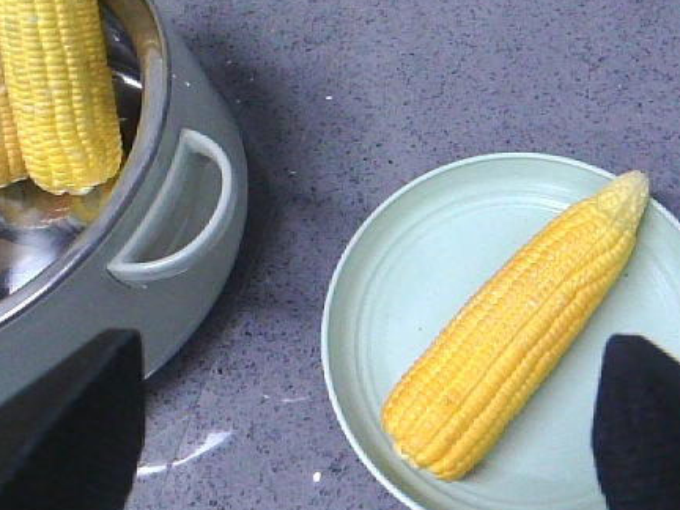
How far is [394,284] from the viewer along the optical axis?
420 mm

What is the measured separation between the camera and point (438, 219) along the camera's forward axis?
42.7 centimetres

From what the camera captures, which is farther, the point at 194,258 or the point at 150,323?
the point at 150,323

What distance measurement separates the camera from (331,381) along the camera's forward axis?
388 millimetres

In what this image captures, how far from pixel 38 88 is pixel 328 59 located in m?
0.193

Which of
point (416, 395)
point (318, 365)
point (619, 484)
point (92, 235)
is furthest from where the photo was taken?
point (318, 365)

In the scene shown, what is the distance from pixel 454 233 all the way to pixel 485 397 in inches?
4.13

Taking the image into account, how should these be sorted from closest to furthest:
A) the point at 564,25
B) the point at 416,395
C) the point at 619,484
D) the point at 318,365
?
1. the point at 619,484
2. the point at 416,395
3. the point at 318,365
4. the point at 564,25

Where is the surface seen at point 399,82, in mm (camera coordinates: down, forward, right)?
(-109, 487, 37)

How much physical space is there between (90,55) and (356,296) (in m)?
0.179

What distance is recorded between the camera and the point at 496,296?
1.199 ft

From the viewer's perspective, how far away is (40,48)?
0.366 meters

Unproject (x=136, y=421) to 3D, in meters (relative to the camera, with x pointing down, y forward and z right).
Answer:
(0.024, 0.117, -0.029)

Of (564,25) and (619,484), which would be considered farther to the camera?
(564,25)

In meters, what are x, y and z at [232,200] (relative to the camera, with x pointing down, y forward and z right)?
(-0.023, 0.334, -0.046)

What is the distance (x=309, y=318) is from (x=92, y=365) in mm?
330

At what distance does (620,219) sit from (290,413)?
19.3 cm

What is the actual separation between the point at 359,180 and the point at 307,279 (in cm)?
6.8

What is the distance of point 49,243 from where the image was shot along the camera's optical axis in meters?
0.458

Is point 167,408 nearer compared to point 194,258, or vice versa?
point 194,258

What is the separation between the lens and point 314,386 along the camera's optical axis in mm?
418

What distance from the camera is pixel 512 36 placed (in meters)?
0.485

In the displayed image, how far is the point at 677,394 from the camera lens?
97mm
